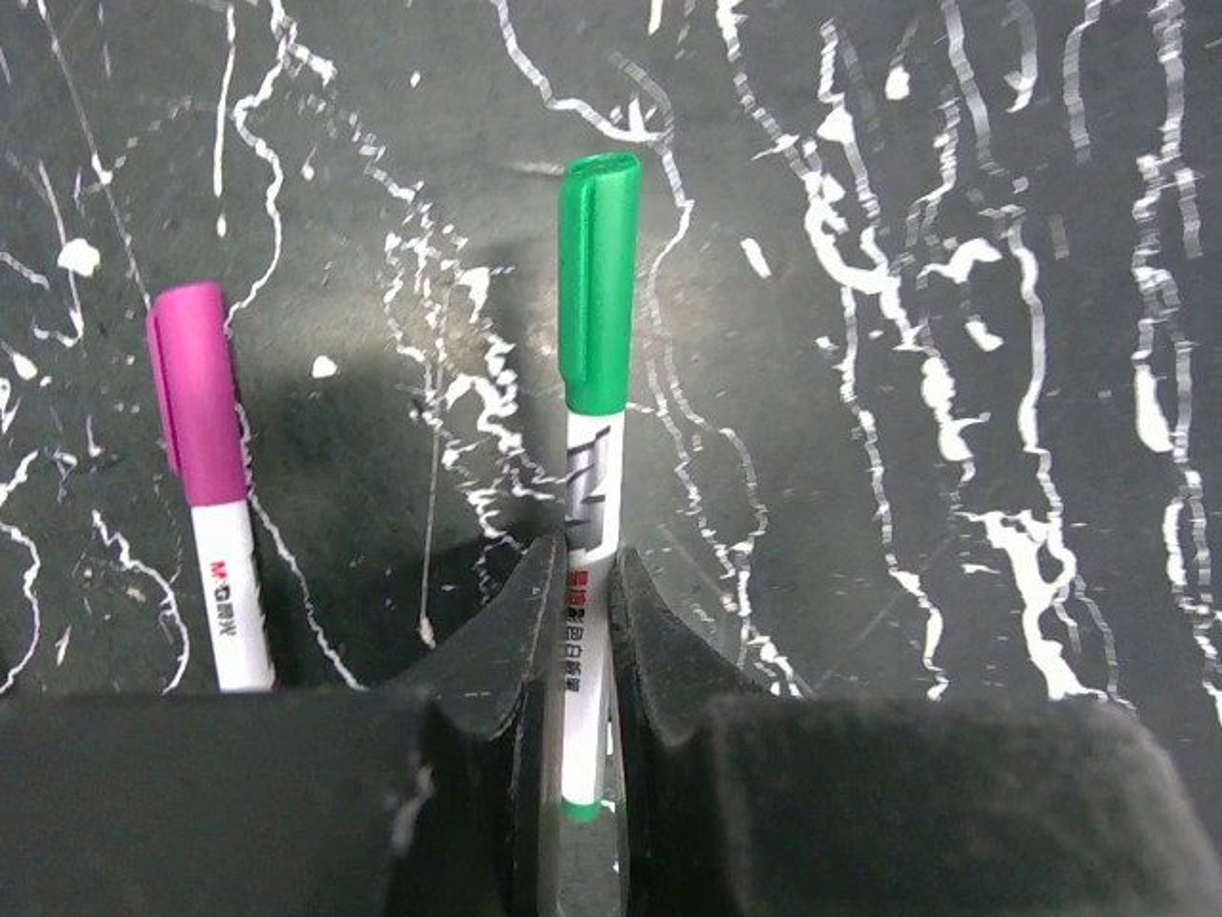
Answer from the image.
The distance from the camera to the purple cap at <188, 344> is 140 mm.
At its longest, the green pen cap at <600, 191> measures roughly 41 mm.
The breadth of the green pen cap at <600, 191> is about 12 mm.
